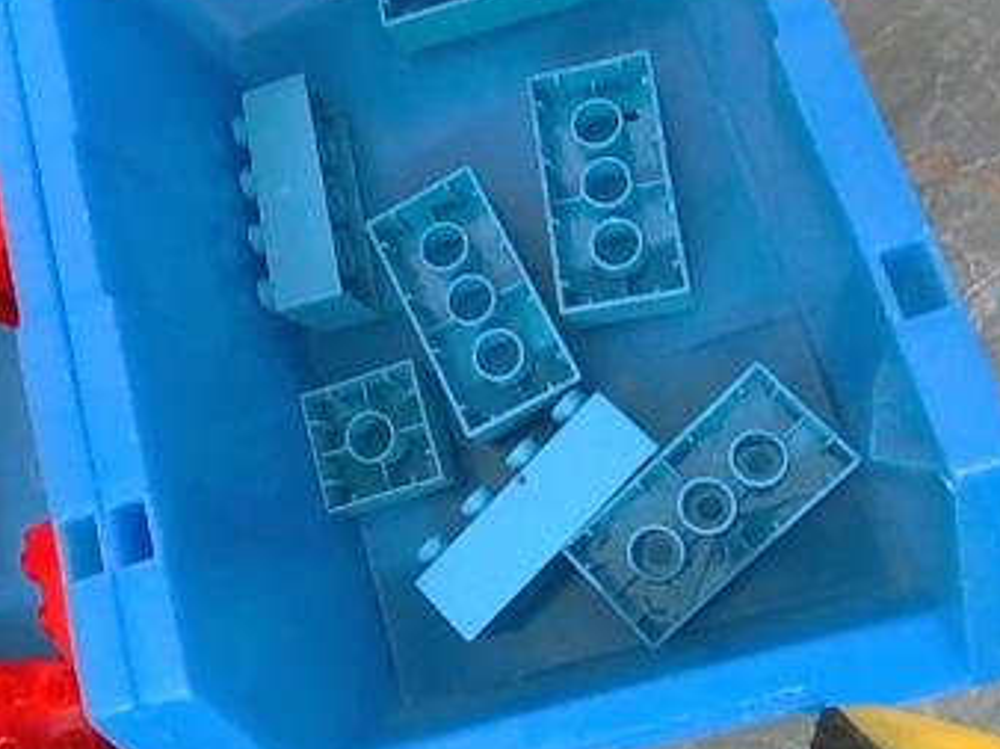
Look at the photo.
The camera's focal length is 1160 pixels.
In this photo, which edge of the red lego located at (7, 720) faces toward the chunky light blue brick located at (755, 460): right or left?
right
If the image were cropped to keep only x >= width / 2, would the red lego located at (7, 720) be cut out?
yes
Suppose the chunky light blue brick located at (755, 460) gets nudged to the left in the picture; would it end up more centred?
yes
